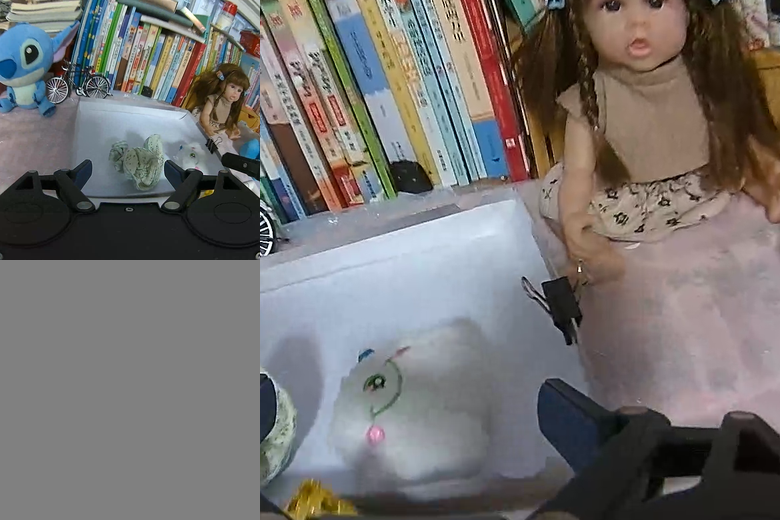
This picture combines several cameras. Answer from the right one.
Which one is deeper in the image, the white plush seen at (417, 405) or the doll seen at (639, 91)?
the doll
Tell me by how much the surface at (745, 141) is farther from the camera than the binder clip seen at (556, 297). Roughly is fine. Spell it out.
fifty-five millimetres
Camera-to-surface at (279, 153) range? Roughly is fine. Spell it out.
four hundred twenty-three millimetres
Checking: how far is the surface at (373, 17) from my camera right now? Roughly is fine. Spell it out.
three hundred eighty-one millimetres
